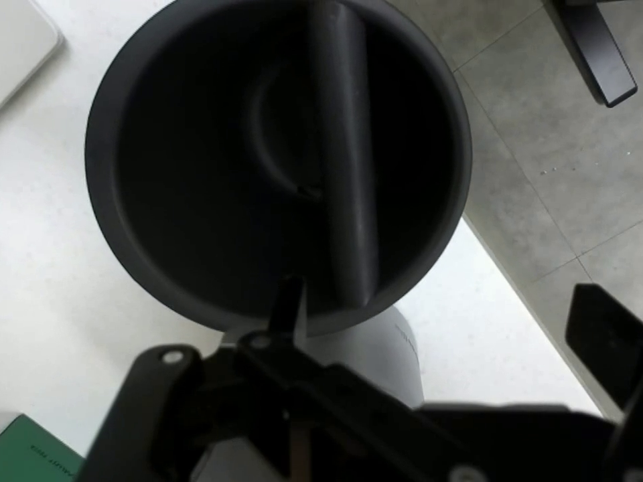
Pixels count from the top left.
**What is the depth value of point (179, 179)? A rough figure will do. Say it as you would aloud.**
Eleven inches

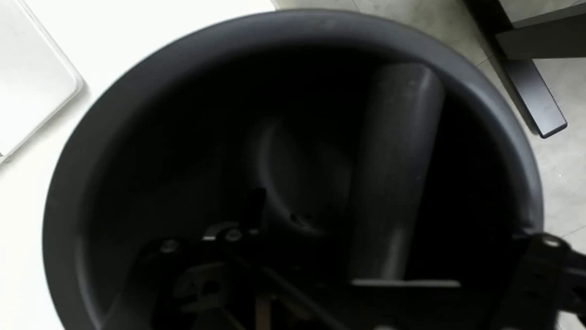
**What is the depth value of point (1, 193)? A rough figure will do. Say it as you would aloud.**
Thirteen inches

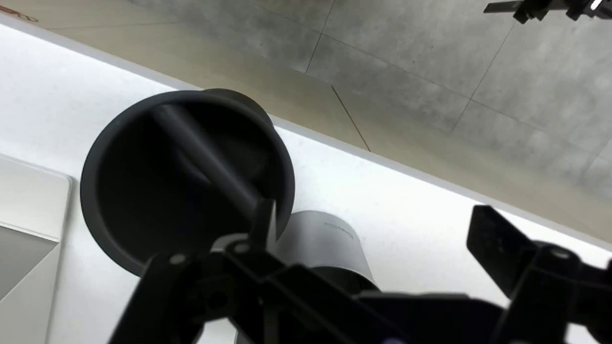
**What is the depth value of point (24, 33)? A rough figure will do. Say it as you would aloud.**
Fifteen inches

